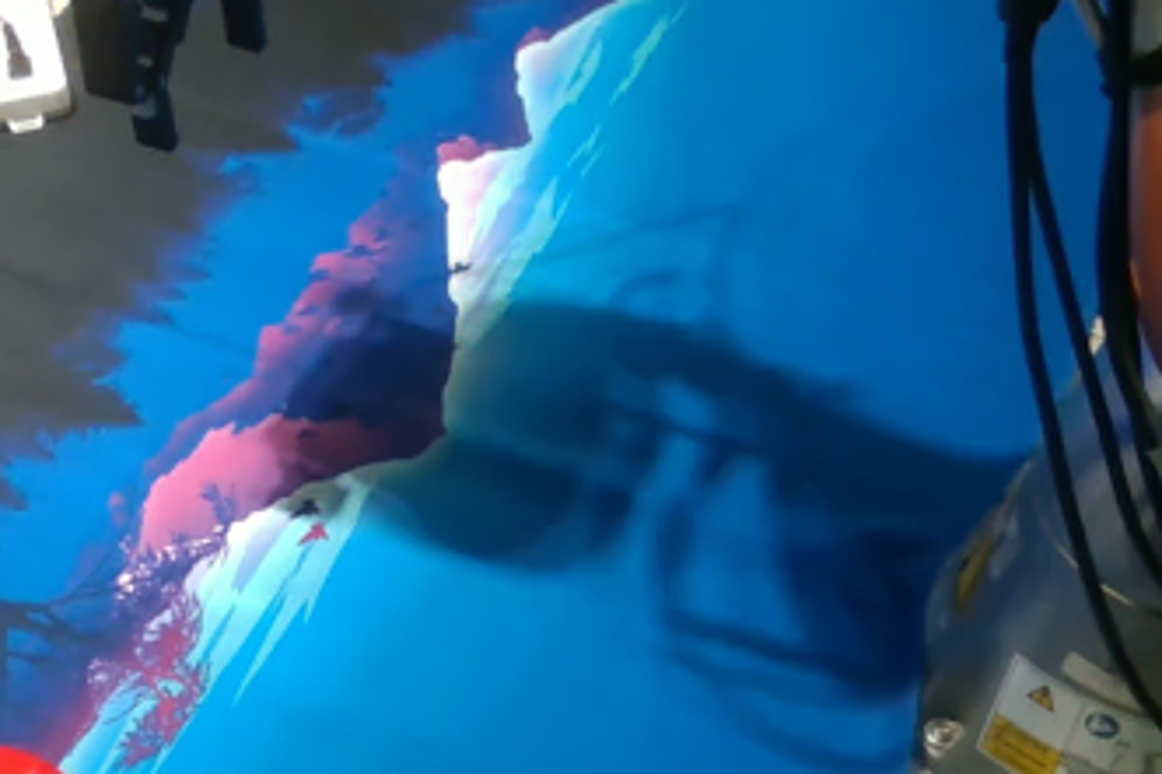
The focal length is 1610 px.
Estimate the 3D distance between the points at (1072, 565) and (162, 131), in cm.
46.7
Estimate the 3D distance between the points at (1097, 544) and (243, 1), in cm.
49.1
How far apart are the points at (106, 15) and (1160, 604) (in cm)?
51.8
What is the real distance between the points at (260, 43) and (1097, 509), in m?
0.47
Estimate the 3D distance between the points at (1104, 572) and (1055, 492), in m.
0.04
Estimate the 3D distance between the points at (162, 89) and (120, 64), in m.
0.04
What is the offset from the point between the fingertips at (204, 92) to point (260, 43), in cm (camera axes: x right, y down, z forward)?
2.7, -3.0, 1.9
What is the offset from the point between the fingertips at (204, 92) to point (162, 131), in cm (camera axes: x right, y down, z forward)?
-1.6, 2.7, -3.9
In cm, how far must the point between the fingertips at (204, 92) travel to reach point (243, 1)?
5.2
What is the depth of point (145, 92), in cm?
77.2
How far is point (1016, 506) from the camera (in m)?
0.72
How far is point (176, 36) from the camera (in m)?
0.76
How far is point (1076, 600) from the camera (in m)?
0.69
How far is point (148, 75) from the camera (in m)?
0.77
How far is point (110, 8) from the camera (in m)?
0.72
